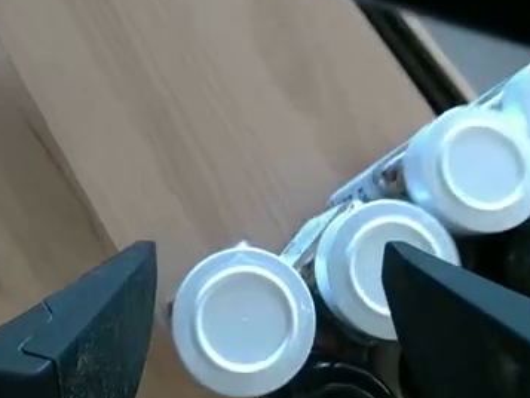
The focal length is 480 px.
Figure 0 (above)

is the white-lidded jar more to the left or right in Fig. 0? right
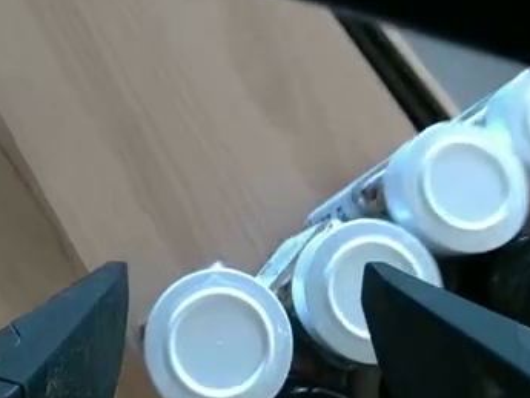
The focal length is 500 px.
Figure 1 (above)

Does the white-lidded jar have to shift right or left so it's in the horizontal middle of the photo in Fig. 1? left
